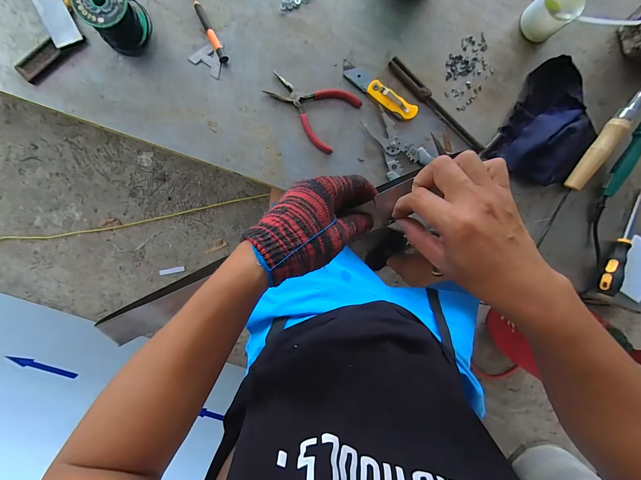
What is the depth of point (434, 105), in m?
0.481
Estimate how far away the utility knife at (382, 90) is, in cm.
47.6
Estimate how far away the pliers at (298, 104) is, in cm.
47.2
